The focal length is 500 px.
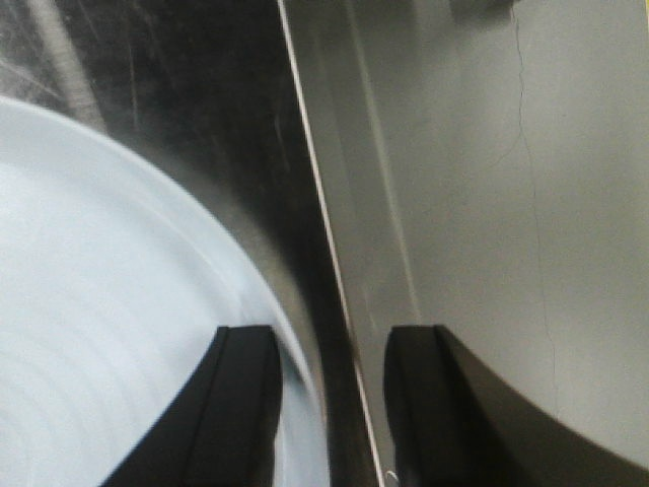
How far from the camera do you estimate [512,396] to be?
0.09m

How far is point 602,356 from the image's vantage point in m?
0.93

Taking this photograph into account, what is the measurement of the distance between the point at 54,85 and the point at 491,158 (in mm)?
892

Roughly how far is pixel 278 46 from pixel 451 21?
0.90 m

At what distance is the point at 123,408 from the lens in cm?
13.1

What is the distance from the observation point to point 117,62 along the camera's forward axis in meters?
0.13

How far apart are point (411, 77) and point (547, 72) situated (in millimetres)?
243

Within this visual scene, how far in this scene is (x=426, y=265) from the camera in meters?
0.94

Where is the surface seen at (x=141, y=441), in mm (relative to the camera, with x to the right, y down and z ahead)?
(-28, 33, 78)

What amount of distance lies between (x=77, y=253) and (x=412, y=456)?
9.4cm

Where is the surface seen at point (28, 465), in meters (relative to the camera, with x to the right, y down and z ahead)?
(-0.077, 0.062, 0.132)

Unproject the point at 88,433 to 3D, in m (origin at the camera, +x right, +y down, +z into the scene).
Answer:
(-0.061, 0.054, 0.132)

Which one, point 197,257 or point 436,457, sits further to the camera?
point 197,257

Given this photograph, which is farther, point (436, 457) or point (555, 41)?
point (555, 41)

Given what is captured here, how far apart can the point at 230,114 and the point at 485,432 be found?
92mm

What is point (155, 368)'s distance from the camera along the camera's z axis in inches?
5.13

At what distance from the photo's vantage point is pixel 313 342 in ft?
0.43

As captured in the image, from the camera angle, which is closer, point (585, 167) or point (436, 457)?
point (436, 457)

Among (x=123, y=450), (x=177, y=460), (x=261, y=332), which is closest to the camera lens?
(x=177, y=460)

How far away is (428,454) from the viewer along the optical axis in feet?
0.26

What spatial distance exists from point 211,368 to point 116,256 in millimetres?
47

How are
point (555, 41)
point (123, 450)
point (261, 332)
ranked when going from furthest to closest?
1. point (555, 41)
2. point (123, 450)
3. point (261, 332)

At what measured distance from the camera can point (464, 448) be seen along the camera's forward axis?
0.08m
